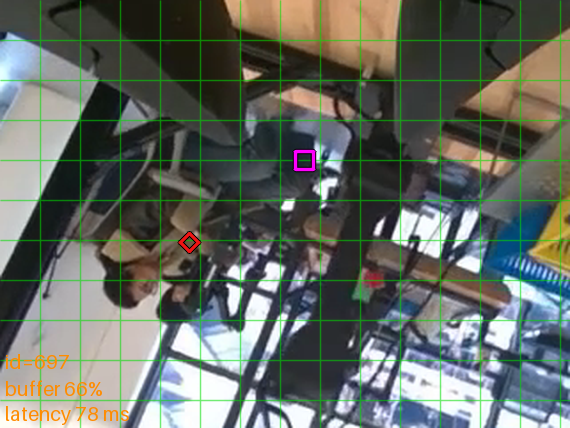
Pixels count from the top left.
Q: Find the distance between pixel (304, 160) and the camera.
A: 2.72 metres
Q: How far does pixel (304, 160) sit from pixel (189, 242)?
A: 0.65 metres
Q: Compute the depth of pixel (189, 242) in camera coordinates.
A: 2.70 metres
